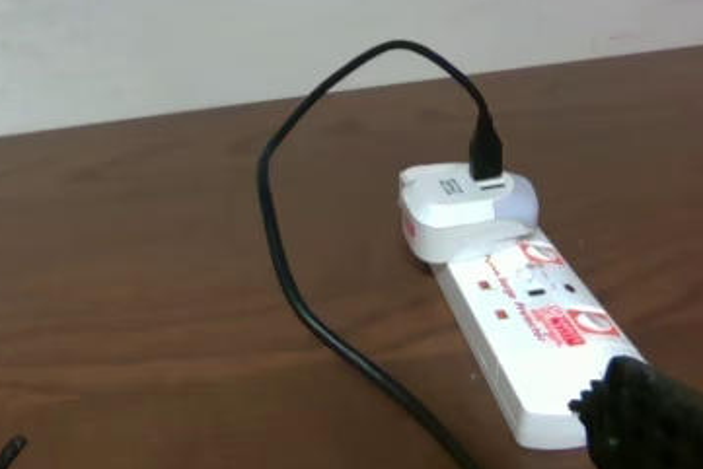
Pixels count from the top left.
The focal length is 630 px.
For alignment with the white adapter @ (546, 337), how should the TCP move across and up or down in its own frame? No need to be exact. right by 0.13 m; down by 0.11 m
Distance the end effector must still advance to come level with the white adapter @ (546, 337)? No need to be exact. 0.17 m
